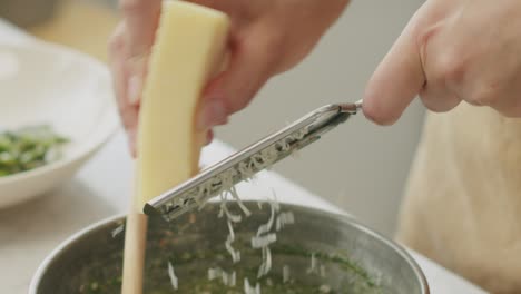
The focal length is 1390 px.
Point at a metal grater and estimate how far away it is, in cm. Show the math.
Pixel: (248, 162)
Edges: (146, 213), (360, 101)
Span in pixels = √((360 - 146)² + (213 - 101)²) = 242 px
True span ≈ 14.5 cm
Depth = focal length × true span / span in pixels = 1390 × 14.5 / 242 = 83.3 cm
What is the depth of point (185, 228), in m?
0.945
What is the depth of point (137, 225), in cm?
90.1
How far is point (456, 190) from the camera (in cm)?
115.7
